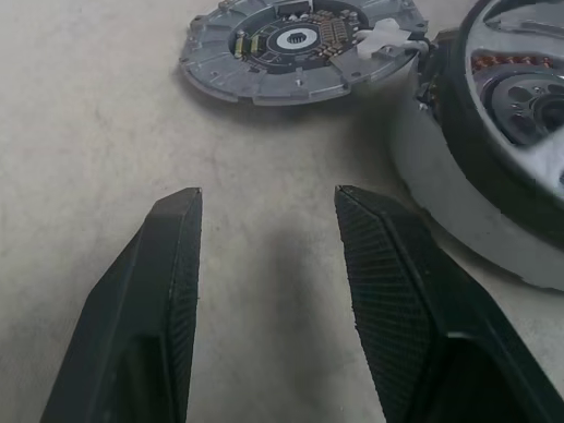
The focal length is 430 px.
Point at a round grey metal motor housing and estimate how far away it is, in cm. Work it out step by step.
Location: (278, 46)
Opposite edges: (180, 63), (421, 18)
Span in pixels = sqrt((421 - 180)**2 + (63 - 18)**2) = 245 px
Actual span ~ 8.0 cm
Depth = focal length * actual span / span in pixels = 430 * 8.0 / 245 = 14.0 cm
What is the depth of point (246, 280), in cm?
10.4
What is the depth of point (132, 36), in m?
0.18
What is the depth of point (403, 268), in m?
0.07
